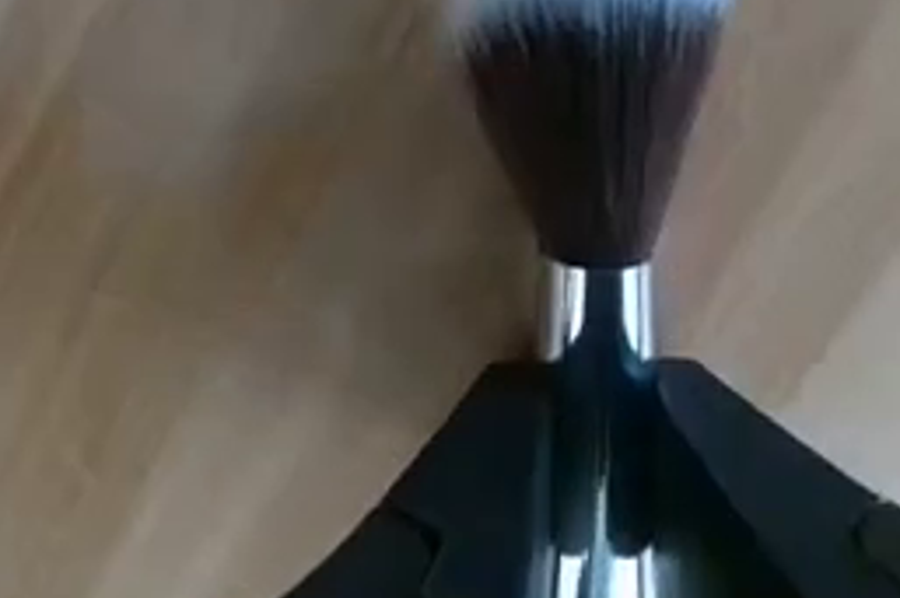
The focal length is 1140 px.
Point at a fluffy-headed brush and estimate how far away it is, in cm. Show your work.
Location: (590, 12)
Opposite edges: (478, 103), (698, 103)
Apparent size = 698 − 478 = 220 px
True size ≈ 1.9 cm
Depth = focal length × true size / apparent size = 1140 × 1.9 / 220 = 9.8 cm
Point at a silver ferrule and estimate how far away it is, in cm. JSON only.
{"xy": [590, 295], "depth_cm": 9.7}
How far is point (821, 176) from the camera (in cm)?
10.7
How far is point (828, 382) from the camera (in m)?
0.11
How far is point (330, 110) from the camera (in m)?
0.10
